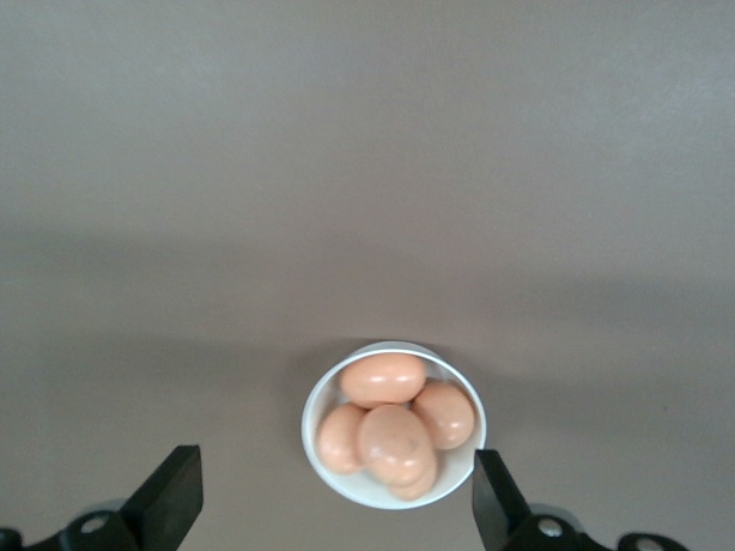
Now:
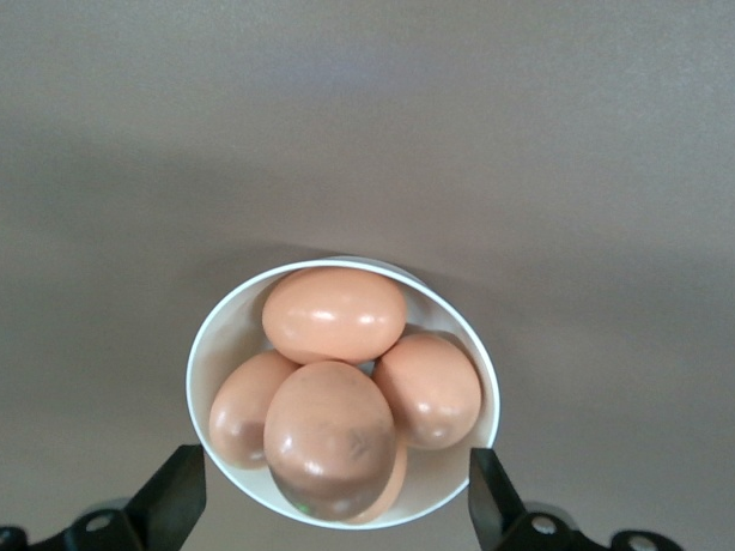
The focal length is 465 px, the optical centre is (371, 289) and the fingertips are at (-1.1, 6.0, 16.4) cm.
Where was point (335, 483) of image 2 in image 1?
[404, 469]
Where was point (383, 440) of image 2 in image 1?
[424, 443]
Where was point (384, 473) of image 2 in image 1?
[428, 461]
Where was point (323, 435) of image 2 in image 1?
[393, 443]
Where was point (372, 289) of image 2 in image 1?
[403, 360]
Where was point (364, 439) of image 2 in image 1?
[414, 443]
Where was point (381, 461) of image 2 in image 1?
[425, 454]
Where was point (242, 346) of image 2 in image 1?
[328, 404]
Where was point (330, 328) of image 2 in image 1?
[383, 386]
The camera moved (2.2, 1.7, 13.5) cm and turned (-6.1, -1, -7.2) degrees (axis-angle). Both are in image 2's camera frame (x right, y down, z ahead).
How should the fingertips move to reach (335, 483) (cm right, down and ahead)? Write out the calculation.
In image 1: (404, 469)
Lens distortion: small
Corrected for the turn = (404, 469) rotated by (6.1, 1, 7.2) degrees = (392, 417)
Disparity in y = 417 - 483 = -66 px
Pixels from centre = 417 - 289 = 128 px
Depth = (focal length · move down - pixels from centre · move ahead) / disparity = (465 · 1.7 - 128 · 13.5) / (-66) = (790.5 - 1728) / (-66) = -937.5 / (-66) = 14.2 cm
Right of the camera = (x - centre x) · depth / focal length = (335 - 371) · 14.2 / 465 = -1.1 cm
Down from the camera = (y - centre y) · depth / focal length = (483 - 289) · 14.2 / 465 = 5.9 cm
Offset = (right, down, depth) - fingertips = (-1.1, 5.9, 14.2) - (-1.1, 6.0, 16.4) = (0.0, -0.1, -2.2) cm
Between the fingers? yes
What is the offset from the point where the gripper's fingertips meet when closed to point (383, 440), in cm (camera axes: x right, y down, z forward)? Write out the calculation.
In image 1: (424, 443)
Lens distortion: small
Corrected for the turn = (424, 443) rotated by (6.1, 1, 7.2) degrees = (414, 396)
Disparity in y = 396 - 440 = -44 px
Pixels from centre = 396 - 289 = 107 px
Depth = (focal length · move down - pixels from centre · move ahead) / disparity = (465 · 1.7 - 107 · 13.5) / (-44) = (790.5 - 1444.5) / (-44) = -654 / (-44) = 14.9 cm
Right of the camera = (x - centre x) · depth / focal length = (383 - 371) · 14.9 / 465 = 0.4 cm
Down from the camera = (y - centre y) · depth / focal length = (440 - 289) · 14.9 / 465 = 4.8 cm
Offset = (right, down, depth) - fingertips = (0.4, 4.8, 14.9) - (-1.1, 6.0, 16.4) = (1.5, -1.2, -1.5) cm
Between the fingers? maybe
